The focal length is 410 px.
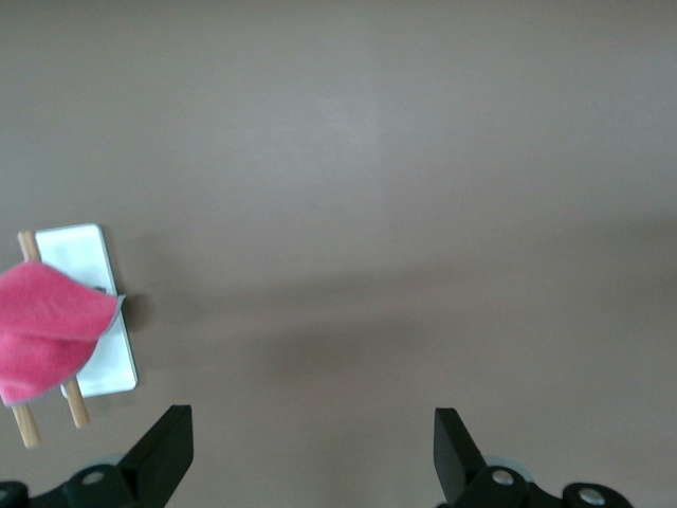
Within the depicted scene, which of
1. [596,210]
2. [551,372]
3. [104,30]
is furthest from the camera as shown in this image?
[551,372]

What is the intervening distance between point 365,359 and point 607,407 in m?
0.38

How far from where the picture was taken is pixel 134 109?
0.53 metres

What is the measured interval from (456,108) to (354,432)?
19.11 inches

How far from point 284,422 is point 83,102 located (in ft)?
1.71

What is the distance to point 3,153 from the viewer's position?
535 mm

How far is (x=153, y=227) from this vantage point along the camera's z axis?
557mm

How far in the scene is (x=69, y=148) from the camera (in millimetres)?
536

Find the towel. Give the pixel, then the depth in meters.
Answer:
[47, 331], 0.453 meters

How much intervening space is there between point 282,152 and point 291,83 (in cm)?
8.9

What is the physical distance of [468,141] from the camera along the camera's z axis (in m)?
0.55

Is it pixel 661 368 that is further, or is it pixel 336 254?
pixel 661 368

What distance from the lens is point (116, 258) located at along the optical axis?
22.15 inches

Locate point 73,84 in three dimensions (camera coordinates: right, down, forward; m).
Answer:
(-0.345, -0.225, 0.523)

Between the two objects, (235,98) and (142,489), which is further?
(235,98)

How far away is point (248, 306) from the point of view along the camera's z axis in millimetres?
579

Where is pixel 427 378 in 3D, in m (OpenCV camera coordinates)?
(0.127, 0.177, 0.605)

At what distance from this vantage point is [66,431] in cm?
60.3
